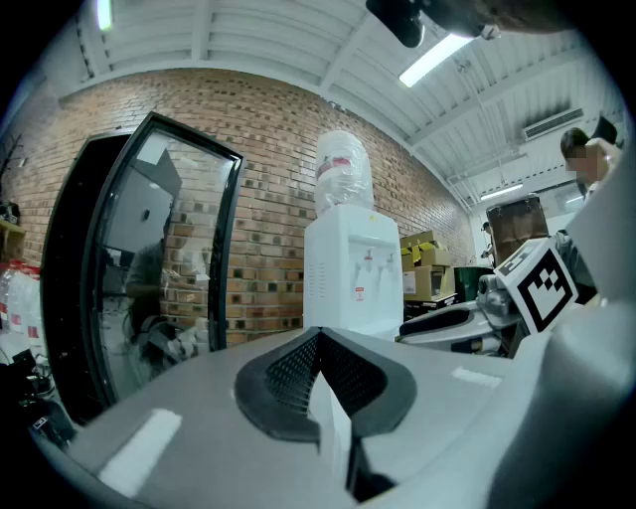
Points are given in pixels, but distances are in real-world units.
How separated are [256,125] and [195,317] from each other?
114.7cm

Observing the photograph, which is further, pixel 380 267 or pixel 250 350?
pixel 380 267

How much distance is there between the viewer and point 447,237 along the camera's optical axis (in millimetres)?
2000

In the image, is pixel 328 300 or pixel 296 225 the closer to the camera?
pixel 328 300

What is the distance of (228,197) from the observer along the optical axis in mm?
412

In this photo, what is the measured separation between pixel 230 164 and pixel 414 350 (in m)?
0.622

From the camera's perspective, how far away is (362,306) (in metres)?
0.449

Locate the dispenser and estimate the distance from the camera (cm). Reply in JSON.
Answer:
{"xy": [348, 278], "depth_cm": 41.3}

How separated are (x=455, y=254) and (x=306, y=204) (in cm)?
284.4

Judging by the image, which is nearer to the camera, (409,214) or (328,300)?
(328,300)

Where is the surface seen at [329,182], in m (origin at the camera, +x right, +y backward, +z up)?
(0.045, -0.552, 0.280)

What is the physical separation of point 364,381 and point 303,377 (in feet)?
0.133

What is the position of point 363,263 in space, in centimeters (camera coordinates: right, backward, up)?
(14.7, -47.5, -3.3)

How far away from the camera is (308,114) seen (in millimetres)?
1023

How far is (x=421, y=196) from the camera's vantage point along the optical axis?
1717 millimetres

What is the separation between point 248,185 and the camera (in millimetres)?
722

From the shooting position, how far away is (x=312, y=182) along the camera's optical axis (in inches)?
35.82

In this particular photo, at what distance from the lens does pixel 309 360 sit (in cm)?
8.8
